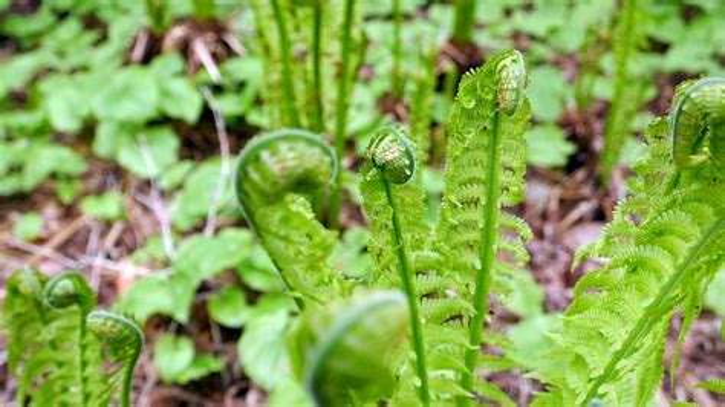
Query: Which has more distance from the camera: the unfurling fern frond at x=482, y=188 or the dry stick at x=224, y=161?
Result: the dry stick
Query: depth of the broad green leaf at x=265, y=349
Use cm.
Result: 92.2 cm
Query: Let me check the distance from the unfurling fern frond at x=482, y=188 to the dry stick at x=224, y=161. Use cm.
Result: 55.5 cm
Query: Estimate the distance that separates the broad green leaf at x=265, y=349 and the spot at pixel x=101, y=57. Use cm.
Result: 63.1 cm
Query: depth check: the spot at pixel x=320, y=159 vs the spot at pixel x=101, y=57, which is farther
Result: the spot at pixel x=101, y=57
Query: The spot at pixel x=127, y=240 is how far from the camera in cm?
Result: 118.1 cm
